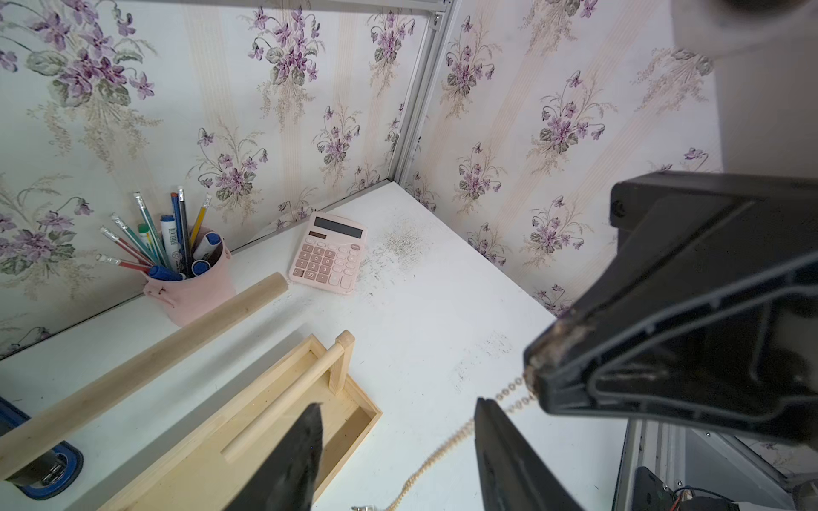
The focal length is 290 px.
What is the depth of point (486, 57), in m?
0.579
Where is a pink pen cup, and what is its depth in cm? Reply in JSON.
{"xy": [188, 299], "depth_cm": 37.5}
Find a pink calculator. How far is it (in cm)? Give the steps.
Location: (325, 267)
Edge pixels: (319, 288), (338, 216)
Apparent size = sqrt((338 - 319)^2 + (288 - 216)^2) = 74 px
Physical size ≈ 14.8 cm
Distance = focal length * physical size / apparent size = 290 * 14.8 / 74 = 58.0 cm
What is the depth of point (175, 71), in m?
0.338
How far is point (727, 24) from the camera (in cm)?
7.4
